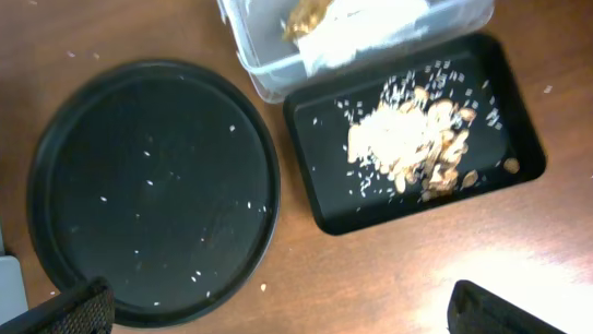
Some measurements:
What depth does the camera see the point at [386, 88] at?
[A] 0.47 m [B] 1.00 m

[A]

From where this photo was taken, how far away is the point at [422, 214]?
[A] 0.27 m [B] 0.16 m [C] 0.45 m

[C]

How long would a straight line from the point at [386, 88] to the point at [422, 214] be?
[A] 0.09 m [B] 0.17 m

[B]

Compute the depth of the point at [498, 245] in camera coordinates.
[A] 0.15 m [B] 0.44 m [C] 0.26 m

[B]

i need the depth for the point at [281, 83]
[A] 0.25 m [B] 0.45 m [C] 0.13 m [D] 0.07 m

[B]

